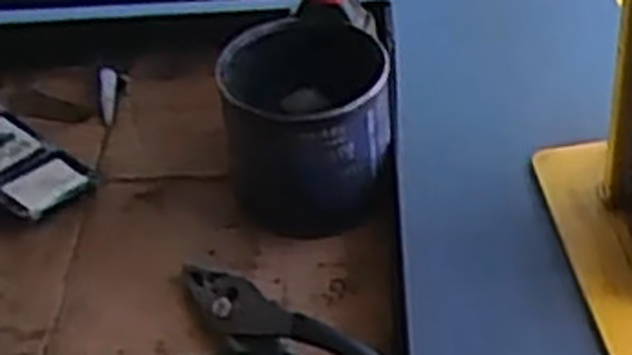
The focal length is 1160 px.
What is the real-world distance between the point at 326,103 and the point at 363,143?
0.04m

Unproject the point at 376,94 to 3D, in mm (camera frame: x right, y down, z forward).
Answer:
(35, -48, 675)

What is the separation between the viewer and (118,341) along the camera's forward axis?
0.67 meters

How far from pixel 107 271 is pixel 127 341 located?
56 millimetres

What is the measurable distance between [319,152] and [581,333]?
1.08 m

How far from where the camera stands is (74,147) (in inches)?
31.33

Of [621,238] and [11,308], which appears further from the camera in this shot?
[621,238]

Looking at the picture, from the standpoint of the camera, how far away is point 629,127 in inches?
67.44

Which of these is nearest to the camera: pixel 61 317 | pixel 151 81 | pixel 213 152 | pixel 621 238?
pixel 61 317

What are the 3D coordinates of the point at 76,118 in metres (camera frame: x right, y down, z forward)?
(-0.166, -0.042, 0.827)

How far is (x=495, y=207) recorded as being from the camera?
1.83 m

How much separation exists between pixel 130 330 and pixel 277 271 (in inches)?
3.56

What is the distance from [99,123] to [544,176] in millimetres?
1263

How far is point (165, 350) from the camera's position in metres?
0.66

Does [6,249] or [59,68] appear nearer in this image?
[6,249]

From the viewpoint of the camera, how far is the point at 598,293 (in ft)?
5.65

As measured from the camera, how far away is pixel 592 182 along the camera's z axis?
2000 mm

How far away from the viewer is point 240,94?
0.67 metres

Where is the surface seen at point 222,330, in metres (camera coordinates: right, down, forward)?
(-0.051, 0.084, 0.655)

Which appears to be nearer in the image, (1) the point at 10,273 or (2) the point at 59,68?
(1) the point at 10,273

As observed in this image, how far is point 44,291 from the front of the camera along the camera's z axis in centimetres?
70.7

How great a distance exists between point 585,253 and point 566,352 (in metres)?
0.19

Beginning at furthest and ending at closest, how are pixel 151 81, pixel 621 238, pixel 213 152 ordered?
pixel 621 238 → pixel 151 81 → pixel 213 152
